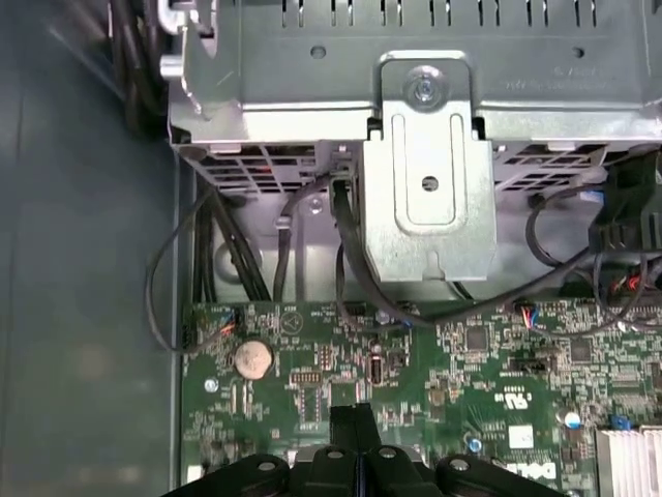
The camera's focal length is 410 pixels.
how far is the drive cage located at column 429, row 176 from the spot at pixel column 420, row 126 in real life
Answer in a sentence.
From the spot at pixel column 420, row 126 to the drive cage located at column 429, row 176 it is 1.9 cm.
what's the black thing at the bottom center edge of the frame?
That's the gripper, reaching in from the bottom edge.
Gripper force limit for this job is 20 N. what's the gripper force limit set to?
20 N
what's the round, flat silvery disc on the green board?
looks like a coin cell battery
Next: depth of the motherboard located at column 434, row 362 minus depth of the drive cage located at column 429, row 176. Answer in a sentence.
With the drive cage located at column 429, row 176 set to zero depth, the motherboard located at column 434, row 362 sits at 7.3 cm.
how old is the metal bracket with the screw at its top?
Can't tell its age from a photo.
Straight-line distance, the spot at pixel column 581, row 308 to the motherboard located at column 434, row 362? Answer in a sentence.
The distance from the spot at pixel column 581, row 308 to the motherboard located at column 434, row 362 is 8.9 cm.
How much further from the lens than the spot at pixel column 27, row 363 is the spot at pixel column 581, row 308? Answer in a sentence.
Measured from the camera, the spot at pixel column 581, row 308 sits behind the spot at pixel column 27, row 363 by 11.3 cm.
